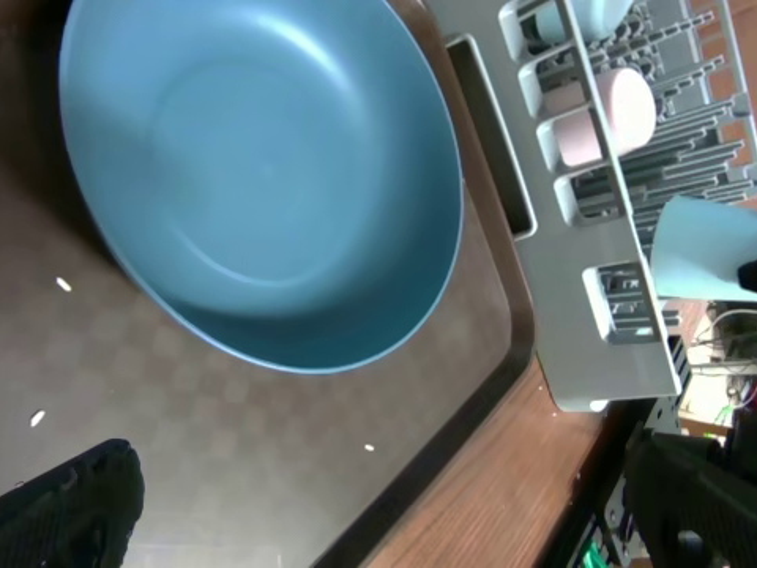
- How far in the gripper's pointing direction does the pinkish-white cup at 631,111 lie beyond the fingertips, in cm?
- approx. 30.2 cm
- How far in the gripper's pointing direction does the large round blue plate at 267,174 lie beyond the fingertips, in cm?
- approx. 19.2 cm
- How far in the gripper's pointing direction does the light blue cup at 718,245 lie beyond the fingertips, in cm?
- approx. 25.3 cm
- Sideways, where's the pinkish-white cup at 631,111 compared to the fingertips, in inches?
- right 6.9 in
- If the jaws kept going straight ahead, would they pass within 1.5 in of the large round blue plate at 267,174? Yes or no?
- no
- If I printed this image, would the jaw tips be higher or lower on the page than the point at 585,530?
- higher
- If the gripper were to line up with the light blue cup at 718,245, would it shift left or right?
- right
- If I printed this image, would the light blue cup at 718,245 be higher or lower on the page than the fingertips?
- higher
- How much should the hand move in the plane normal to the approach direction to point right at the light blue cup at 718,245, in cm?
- right 23.1 cm, down 5.6 cm
